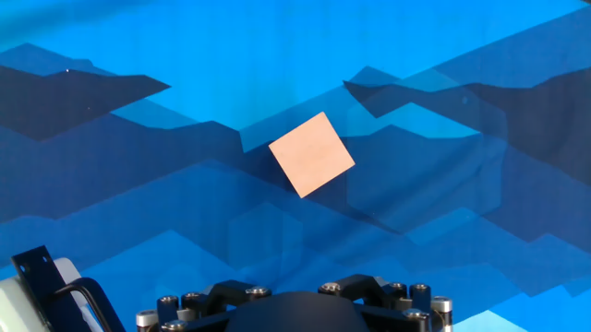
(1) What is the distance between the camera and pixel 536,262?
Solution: 454 mm
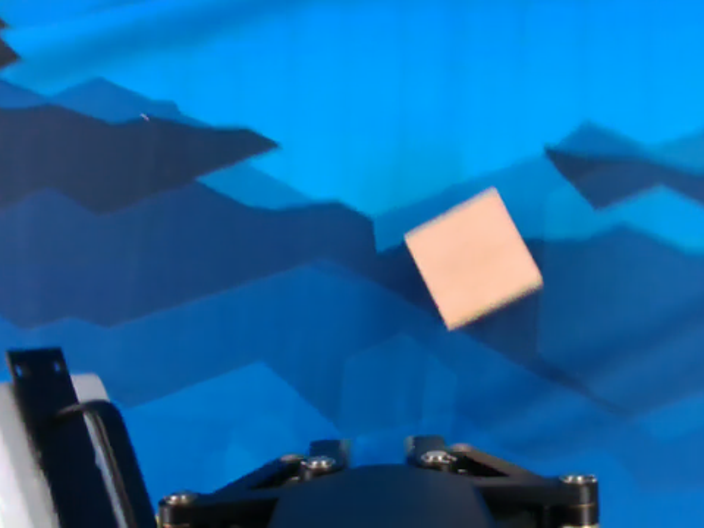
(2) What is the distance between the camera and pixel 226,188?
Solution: 481 mm
